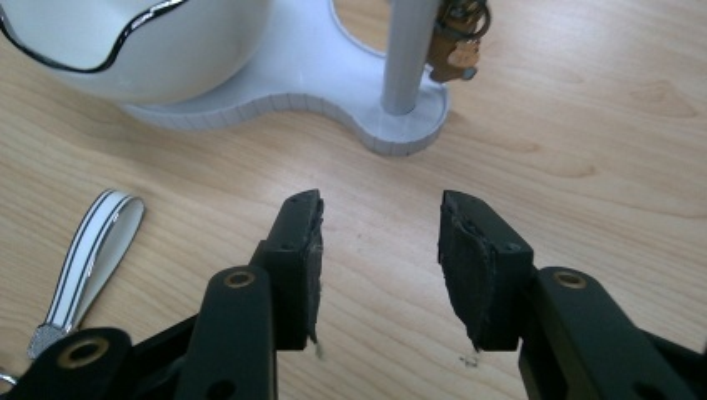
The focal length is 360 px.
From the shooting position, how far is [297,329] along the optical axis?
0.07m

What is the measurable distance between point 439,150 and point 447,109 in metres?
0.02

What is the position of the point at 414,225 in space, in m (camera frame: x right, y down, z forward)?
(0.034, 0.014, 0.198)

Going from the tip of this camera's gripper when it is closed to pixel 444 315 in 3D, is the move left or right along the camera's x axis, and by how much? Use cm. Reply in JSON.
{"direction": "right", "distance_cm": 3.7}

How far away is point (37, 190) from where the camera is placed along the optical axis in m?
0.21

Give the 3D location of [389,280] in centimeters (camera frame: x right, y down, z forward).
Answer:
(1.9, 4.2, 18.9)

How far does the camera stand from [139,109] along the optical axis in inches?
8.35

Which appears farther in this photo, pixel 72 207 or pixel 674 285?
pixel 72 207

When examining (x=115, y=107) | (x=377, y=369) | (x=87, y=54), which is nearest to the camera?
(x=377, y=369)

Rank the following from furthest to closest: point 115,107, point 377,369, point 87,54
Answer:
point 115,107 > point 87,54 > point 377,369

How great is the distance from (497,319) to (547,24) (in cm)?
24.1

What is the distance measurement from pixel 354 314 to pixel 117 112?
19.2 cm

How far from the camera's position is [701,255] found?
18.9 centimetres

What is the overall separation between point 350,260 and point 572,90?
0.565 ft

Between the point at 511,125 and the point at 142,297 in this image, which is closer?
the point at 142,297

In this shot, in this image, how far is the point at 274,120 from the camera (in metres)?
0.22

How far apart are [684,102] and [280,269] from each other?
0.27 meters

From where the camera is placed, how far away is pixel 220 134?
0.22 meters

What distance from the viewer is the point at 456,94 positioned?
0.736ft

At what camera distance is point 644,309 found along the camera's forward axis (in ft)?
0.59

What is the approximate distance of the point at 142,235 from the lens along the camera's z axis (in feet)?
0.66

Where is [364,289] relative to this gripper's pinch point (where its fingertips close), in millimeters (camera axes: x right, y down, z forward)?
(-3, 40, 75)

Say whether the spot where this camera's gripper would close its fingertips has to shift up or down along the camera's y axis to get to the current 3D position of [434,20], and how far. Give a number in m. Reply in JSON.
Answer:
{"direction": "up", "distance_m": 0.081}

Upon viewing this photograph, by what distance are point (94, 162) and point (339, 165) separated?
147mm

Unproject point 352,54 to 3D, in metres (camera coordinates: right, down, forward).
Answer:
(0.000, -0.088, 0.219)

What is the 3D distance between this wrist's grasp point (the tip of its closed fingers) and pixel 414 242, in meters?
0.09

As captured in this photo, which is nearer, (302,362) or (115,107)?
(302,362)
